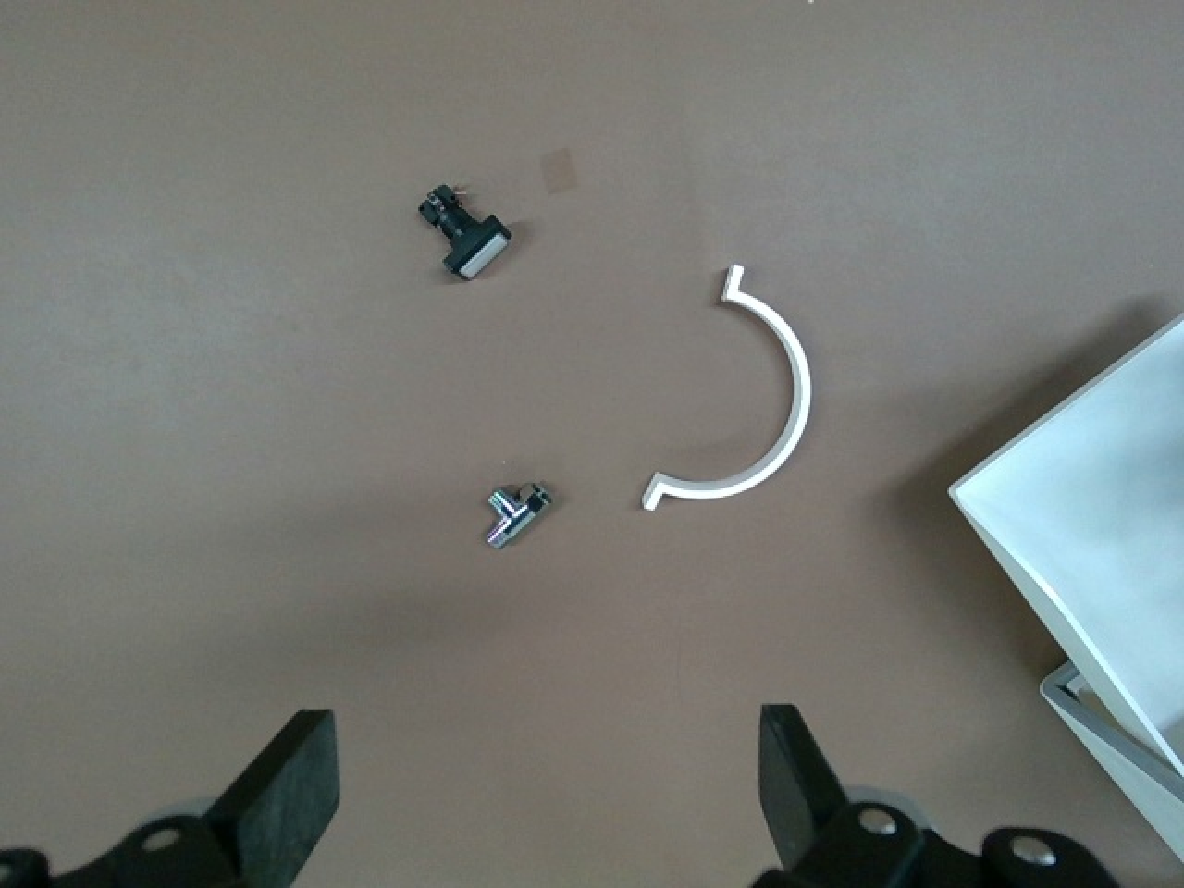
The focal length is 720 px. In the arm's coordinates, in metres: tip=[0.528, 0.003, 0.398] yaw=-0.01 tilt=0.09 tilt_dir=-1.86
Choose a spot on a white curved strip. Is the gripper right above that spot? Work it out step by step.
White curved strip: pixel (663, 485)
Spot straight below the gripper: (598, 440)
Error right in the image ≈ 0.050 m
Error up in the image ≈ -0.033 m
Image right, in the arm's axes = (cos(yaw), sin(yaw)) = (cos(-0.01), sin(-0.01)) = (1.000, -0.010)
Image up, in the arm's axes = (-sin(yaw), cos(yaw)) = (0.010, 1.000)
Move = error right · image right + error up · image up = 0.050 · (1.000, -0.010) + (-0.033) · (0.010, 1.000) = (0.050, -0.034) m
Target = tip + move = (0.528, 0.003) + (0.050, -0.034) = (0.578, -0.031) m
Length of the move = √(0.050² + (-0.034)²) = 0.060 m
Lined up (within 0.02 m)? 0.060 ≥ 0.02, so no
